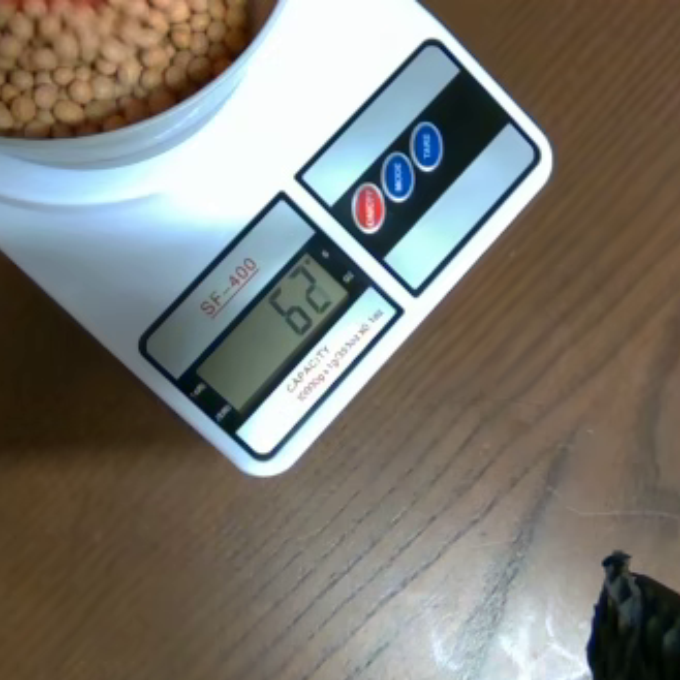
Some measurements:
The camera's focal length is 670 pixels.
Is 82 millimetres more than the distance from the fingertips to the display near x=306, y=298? no
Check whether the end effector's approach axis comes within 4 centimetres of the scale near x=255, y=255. yes
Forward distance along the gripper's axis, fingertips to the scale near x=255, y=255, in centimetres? I'd say 13.6 centimetres.
